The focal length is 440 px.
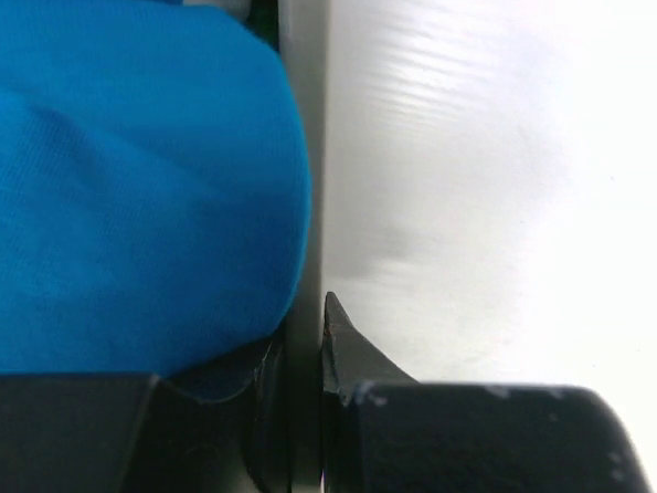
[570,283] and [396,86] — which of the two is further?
[570,283]

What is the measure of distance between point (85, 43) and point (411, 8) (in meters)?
0.09

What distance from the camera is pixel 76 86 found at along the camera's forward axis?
10.0 cm

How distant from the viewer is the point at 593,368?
18.0 cm

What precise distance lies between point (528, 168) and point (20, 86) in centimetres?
14.6

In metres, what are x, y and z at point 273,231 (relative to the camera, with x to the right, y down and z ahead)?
(-0.013, -0.004, 0.103)

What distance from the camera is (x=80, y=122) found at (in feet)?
0.33

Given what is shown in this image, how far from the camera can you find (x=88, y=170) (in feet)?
0.33

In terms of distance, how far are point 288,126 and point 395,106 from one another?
0.05m

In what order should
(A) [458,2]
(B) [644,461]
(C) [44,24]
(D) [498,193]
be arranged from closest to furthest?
(C) [44,24]
(A) [458,2]
(D) [498,193]
(B) [644,461]

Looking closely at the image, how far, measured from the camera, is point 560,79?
0.13 metres

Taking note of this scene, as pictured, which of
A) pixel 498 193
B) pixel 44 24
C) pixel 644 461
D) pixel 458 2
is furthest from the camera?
pixel 644 461

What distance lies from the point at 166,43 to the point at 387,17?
0.06 metres

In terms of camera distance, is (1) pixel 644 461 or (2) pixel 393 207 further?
(1) pixel 644 461

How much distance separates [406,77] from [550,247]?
8.0 centimetres

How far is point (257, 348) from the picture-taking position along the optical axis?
92mm

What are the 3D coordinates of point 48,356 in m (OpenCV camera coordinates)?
(-0.071, 0.028, 0.107)

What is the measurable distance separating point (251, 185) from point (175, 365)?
1.91 inches

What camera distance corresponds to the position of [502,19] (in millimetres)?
126

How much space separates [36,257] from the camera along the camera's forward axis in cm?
10.4

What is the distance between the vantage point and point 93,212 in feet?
0.34

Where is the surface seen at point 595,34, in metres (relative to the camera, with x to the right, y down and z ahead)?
(0.079, -0.062, 0.127)
